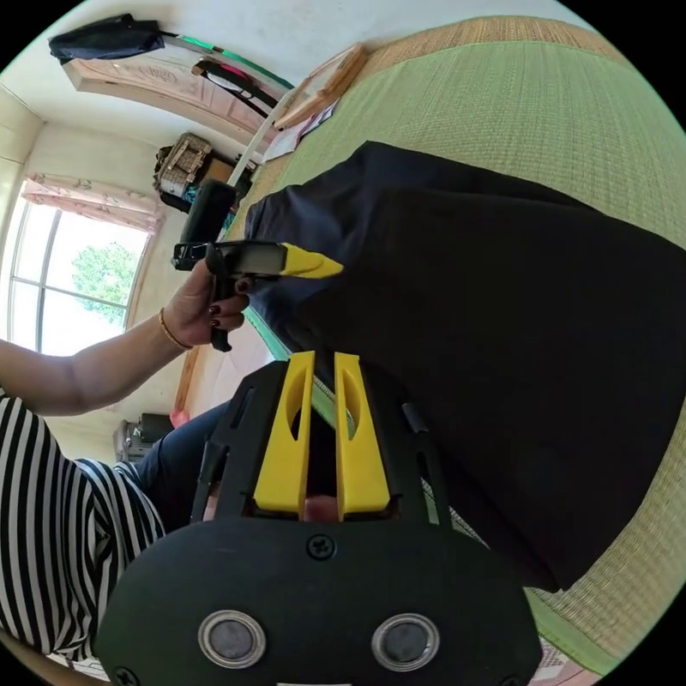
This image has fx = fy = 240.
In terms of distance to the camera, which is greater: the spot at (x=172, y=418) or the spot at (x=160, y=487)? the spot at (x=172, y=418)
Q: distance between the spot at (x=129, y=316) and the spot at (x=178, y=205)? 5.3 ft
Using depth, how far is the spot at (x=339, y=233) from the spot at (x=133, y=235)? 11.0 ft
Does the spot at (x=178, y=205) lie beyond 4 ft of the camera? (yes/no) yes
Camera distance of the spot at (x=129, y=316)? 8.1 ft
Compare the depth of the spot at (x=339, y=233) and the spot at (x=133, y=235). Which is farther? the spot at (x=133, y=235)
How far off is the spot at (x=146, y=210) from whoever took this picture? 6.6 ft
